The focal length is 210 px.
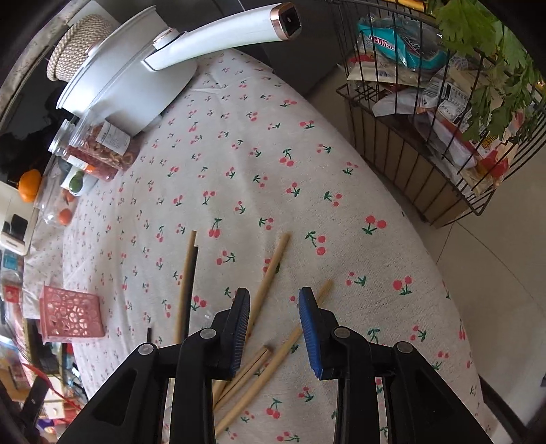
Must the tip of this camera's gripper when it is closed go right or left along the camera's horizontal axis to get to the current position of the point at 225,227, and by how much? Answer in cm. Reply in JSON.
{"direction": "left", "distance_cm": 4.3}

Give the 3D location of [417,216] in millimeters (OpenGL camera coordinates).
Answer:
(327, 55, -398)

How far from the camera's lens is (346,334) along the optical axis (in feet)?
0.252

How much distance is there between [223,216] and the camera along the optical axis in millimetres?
177

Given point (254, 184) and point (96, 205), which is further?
point (96, 205)

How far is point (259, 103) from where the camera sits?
0.199 meters

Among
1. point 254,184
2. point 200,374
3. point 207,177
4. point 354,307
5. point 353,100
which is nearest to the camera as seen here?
point 200,374

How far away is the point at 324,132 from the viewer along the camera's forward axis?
16.3 centimetres

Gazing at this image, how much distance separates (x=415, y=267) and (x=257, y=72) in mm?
293

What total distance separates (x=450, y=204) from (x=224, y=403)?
1.242ft

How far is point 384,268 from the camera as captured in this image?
0.121 meters

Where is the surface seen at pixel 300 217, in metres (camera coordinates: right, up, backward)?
(0.019, 0.017, -0.152)

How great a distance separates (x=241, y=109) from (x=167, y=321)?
24.0cm

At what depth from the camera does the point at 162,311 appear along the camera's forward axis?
0.178m

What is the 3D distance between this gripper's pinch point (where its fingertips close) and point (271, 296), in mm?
17

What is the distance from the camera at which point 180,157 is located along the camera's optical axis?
0.220m

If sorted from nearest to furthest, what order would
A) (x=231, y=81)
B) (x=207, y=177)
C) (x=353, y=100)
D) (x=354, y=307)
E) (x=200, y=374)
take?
(x=200, y=374)
(x=354, y=307)
(x=207, y=177)
(x=231, y=81)
(x=353, y=100)

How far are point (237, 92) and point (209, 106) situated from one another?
0.142 feet

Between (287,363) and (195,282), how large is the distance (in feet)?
0.332

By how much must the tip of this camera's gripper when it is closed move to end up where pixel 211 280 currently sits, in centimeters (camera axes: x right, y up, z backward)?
(-5.3, 0.3, -3.7)

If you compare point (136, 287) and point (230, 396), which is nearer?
point (230, 396)

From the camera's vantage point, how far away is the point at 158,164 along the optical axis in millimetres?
234

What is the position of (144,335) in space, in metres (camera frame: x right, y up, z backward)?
(-0.141, -0.103, -0.180)

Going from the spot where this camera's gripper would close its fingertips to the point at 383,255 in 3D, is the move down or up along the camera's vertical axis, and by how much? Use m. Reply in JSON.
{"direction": "up", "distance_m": 0.027}

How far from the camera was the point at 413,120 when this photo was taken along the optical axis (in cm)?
20.3

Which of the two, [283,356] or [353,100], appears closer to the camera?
[283,356]

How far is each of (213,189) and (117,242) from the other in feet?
0.565
